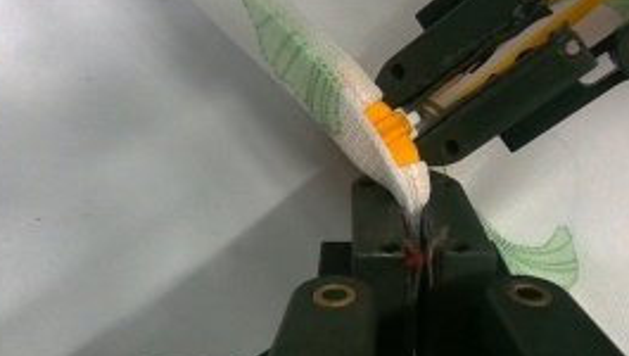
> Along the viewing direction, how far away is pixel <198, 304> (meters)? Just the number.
0.104
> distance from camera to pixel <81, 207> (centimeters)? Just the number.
10.3
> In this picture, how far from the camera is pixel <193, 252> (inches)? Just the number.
4.2
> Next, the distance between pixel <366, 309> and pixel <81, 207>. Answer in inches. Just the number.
2.5
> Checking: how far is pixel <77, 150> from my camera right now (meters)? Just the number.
0.107
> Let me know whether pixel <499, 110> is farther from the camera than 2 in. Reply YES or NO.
YES.
